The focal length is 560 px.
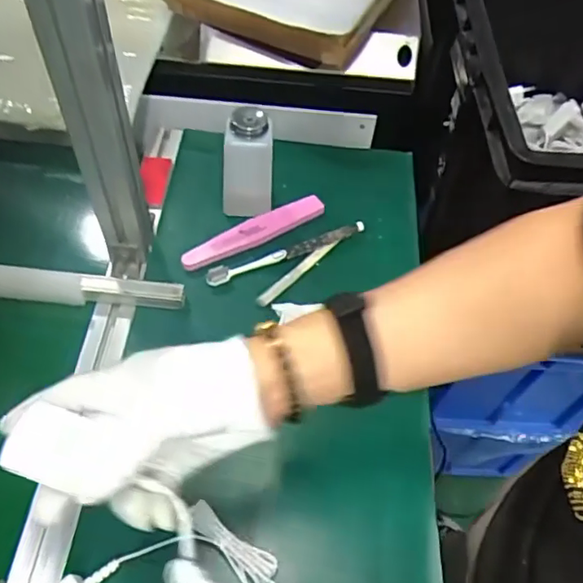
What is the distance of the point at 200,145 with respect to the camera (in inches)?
27.80

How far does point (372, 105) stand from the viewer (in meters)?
0.77

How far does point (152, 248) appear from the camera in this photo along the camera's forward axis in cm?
61.0

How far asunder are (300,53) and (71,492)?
0.57 meters

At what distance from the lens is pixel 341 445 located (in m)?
0.52

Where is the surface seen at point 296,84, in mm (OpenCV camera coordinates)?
(7, -280, 759)

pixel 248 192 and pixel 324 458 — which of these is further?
pixel 248 192

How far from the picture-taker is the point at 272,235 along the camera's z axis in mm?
617

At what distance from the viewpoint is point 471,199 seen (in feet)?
2.60

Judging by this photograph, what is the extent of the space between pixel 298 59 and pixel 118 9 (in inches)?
10.22

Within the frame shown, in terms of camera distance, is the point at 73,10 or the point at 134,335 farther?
the point at 134,335

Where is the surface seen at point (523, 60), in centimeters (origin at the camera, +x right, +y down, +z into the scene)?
(32.3, -32.2, 78.3)

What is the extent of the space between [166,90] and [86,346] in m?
0.40

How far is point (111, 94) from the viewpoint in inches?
17.45

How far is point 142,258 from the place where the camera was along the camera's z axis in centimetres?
59.6

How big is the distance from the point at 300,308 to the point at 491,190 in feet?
1.20

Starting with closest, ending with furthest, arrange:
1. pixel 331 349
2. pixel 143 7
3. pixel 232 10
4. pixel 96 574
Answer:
pixel 331 349, pixel 96 574, pixel 232 10, pixel 143 7

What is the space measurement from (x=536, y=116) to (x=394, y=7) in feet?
0.87

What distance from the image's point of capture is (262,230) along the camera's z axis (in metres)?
0.62

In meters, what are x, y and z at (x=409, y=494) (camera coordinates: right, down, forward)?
(0.106, 0.182, 0.503)

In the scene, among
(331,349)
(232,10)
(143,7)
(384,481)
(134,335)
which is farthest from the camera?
(143,7)

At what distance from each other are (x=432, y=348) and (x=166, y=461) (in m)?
0.17

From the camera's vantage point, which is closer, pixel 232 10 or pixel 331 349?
pixel 331 349
